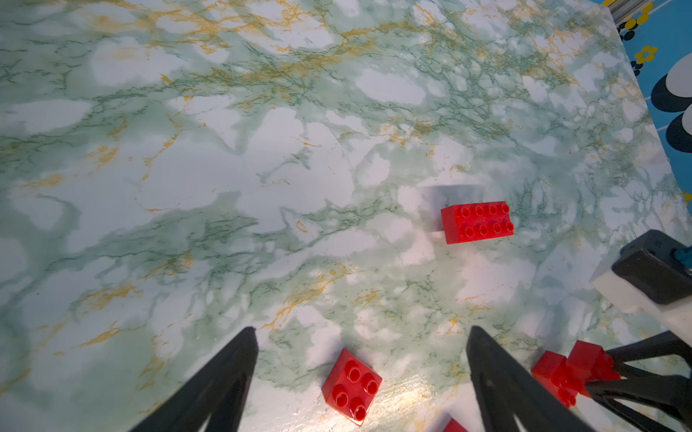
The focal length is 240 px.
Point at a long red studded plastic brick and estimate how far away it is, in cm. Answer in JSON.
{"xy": [472, 222], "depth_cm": 21.8}
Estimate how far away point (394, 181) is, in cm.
24.5
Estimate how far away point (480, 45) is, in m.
0.338
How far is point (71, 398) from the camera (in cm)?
14.1
